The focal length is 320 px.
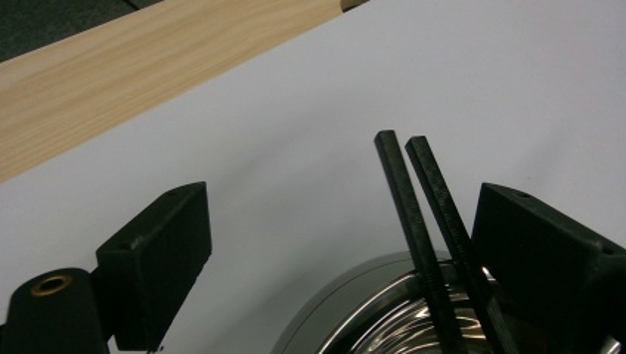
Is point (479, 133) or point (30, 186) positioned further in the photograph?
point (479, 133)

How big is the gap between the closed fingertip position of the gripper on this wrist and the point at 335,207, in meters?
0.044

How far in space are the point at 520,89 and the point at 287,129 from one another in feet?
0.486

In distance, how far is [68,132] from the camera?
0.179 metres

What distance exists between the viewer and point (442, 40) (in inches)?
8.16

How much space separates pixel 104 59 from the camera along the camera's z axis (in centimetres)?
19.9

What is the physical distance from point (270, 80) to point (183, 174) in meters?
0.072

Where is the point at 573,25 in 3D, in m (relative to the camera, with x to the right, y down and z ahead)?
(0.187, -0.107, 0.226)

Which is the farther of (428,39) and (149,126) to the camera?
(428,39)

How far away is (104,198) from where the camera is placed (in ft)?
0.482

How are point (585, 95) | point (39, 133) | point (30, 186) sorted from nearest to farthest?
point (30, 186), point (39, 133), point (585, 95)

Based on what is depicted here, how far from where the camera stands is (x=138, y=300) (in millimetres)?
63

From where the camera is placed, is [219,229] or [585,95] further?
[585,95]

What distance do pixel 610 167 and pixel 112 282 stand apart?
0.796 feet

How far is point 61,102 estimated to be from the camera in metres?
0.185

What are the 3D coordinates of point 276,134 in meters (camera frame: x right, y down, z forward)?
(-0.018, -0.022, 0.168)

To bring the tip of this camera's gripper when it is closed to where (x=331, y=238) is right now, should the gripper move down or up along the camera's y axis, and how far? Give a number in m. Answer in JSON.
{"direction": "down", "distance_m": 0.022}

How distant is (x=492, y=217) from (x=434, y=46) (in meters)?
0.153

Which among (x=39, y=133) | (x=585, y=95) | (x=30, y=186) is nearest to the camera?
(x=30, y=186)

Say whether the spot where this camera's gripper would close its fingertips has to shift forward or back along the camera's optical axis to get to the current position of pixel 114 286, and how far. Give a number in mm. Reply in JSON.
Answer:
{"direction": "back", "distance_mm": 50}

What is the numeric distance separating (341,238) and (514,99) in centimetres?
14.0

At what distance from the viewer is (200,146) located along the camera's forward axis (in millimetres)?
161

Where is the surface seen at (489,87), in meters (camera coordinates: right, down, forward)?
(0.109, -0.055, 0.195)

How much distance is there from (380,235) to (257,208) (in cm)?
6.0

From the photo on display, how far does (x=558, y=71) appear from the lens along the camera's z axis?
0.206 meters

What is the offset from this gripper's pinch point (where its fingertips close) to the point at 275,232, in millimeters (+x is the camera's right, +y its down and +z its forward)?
(-27, 19, 36)

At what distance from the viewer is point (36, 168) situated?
5.87 inches
